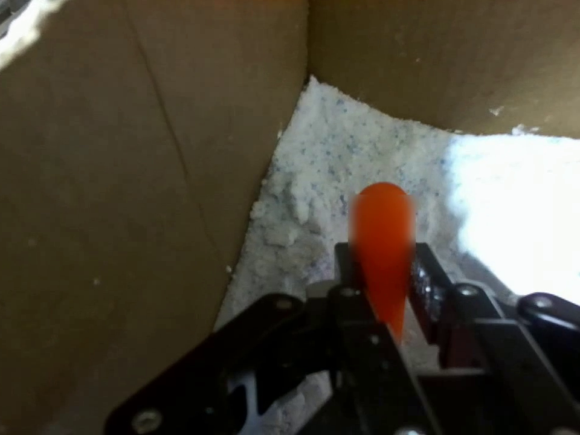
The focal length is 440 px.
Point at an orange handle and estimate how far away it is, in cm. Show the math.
Pixel: (383, 210)
Opposite edges: (358, 261), (411, 261)
Apparent span = 411 - 358 = 53 px
Physical span ≈ 1.9 cm
Depth = focal length · physical span / apparent span = 440 · 1.9 / 53 = 15.8 cm
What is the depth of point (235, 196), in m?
0.158
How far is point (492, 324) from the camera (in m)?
0.104
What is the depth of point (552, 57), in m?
0.155
